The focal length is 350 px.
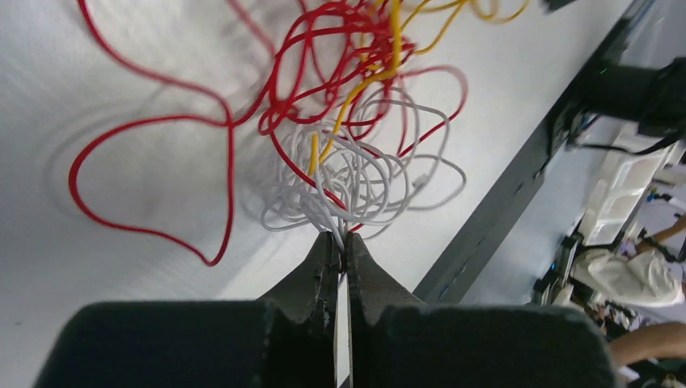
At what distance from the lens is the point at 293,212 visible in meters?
0.17

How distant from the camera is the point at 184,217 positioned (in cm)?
13.3

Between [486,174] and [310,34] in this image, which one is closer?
[310,34]

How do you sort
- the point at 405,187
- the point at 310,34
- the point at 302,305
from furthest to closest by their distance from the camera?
1. the point at 405,187
2. the point at 310,34
3. the point at 302,305

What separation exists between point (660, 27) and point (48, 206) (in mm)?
840

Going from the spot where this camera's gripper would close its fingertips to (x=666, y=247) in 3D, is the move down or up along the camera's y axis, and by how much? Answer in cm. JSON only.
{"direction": "down", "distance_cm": 35.4}

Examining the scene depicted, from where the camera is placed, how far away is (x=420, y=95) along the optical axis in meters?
0.20

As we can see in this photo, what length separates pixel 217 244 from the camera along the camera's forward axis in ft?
0.48

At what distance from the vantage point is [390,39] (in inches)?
5.89

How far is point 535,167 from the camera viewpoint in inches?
16.49

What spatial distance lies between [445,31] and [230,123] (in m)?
0.14

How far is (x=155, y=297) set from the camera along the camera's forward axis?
0.14 metres

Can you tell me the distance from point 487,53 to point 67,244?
0.25 metres

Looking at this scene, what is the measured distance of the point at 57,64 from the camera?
0.09m

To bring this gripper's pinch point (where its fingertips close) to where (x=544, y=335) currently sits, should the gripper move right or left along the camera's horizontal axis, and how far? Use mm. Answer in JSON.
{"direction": "right", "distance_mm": 19}

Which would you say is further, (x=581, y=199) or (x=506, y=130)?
(x=581, y=199)

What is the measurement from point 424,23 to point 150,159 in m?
0.15

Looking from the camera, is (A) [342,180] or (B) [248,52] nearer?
(B) [248,52]

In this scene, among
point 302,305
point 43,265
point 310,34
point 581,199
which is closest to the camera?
point 302,305

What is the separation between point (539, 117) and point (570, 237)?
1.814 ft

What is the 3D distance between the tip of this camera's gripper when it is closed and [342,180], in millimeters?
27

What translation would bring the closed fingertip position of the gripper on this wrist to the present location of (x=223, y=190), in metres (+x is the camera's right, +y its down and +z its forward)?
(-0.048, -0.021, -0.010)

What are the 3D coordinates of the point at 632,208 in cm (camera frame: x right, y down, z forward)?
(65.6, 2.7, 80.0)

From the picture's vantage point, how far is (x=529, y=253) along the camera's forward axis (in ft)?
1.95

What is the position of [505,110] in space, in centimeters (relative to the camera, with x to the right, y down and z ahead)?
(13.2, -7.3, 29.5)

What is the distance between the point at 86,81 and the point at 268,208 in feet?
0.26

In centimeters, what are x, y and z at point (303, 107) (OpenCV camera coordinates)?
(-1.9, -3.9, 15.1)
